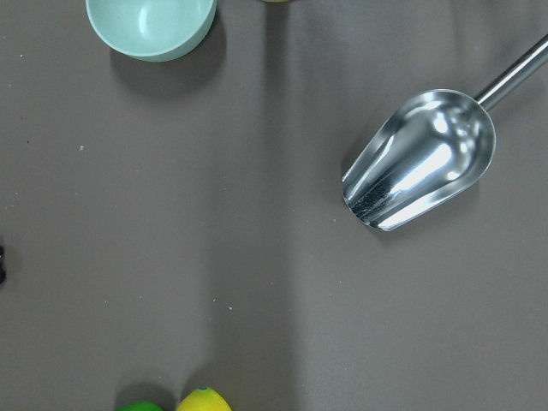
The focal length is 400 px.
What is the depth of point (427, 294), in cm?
39.5
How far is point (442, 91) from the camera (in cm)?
36.0
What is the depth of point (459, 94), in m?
0.35
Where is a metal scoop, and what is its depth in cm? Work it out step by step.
Pixel: (432, 149)
Edges: (429, 91), (480, 176)
Span in the image = sqrt((480 - 429)**2 + (176 - 91)**2) = 99 px
True span ~ 9.1 cm
Depth = focal length * true span / span in the image = 400 * 9.1 / 99 = 36.8 cm
